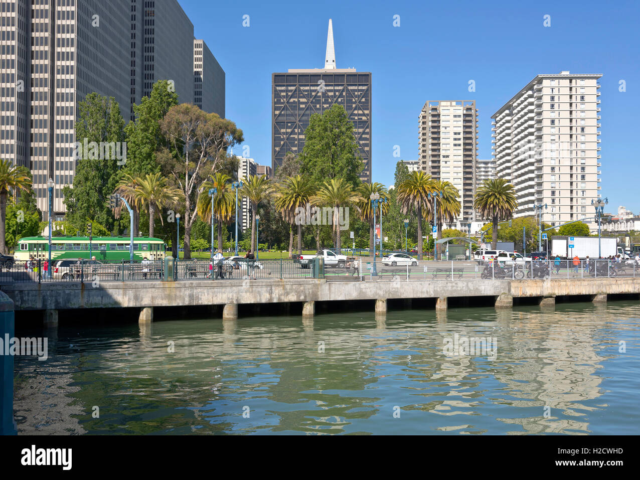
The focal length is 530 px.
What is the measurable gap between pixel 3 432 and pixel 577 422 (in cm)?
1132

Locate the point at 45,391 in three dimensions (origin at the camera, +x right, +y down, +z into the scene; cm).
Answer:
(-767, 426, 1490)

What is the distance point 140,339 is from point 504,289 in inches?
900

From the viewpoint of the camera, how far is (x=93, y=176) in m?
79.5

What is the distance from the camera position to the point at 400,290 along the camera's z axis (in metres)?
32.4

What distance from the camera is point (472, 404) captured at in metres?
13.4

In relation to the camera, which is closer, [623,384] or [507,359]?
[623,384]

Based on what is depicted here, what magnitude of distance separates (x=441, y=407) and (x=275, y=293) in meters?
17.6

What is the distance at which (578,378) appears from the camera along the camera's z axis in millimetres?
16126

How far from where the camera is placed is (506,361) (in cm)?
1876

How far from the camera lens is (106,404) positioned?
536 inches

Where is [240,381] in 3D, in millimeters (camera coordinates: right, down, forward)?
(-2424, 4302, 16103)

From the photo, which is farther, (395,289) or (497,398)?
(395,289)

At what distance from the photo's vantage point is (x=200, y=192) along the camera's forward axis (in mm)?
70936

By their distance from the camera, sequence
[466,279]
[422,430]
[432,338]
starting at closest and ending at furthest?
[422,430] < [432,338] < [466,279]

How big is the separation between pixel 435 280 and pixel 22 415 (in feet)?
82.9

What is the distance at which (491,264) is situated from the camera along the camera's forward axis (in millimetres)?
36050

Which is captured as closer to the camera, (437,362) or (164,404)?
(164,404)

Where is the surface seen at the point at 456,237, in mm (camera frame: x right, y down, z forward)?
(16961, -250, 66061)

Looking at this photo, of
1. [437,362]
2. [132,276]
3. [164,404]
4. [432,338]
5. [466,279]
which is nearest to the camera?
[164,404]

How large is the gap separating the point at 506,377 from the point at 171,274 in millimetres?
18772
